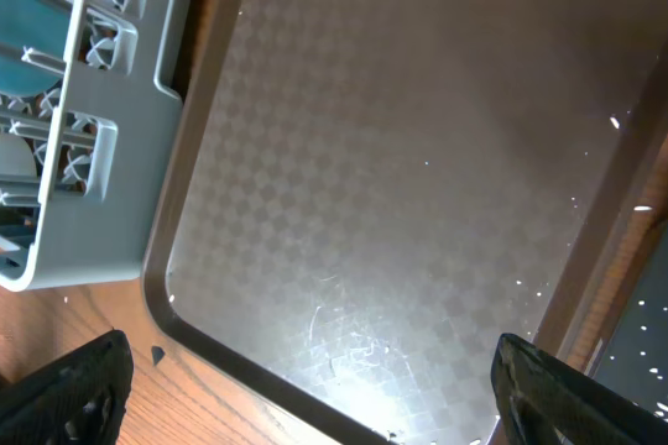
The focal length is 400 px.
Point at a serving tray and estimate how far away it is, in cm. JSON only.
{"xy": [411, 186], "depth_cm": 26.1}
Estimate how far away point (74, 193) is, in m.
0.286
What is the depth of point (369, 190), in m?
0.272
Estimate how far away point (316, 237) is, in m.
0.289
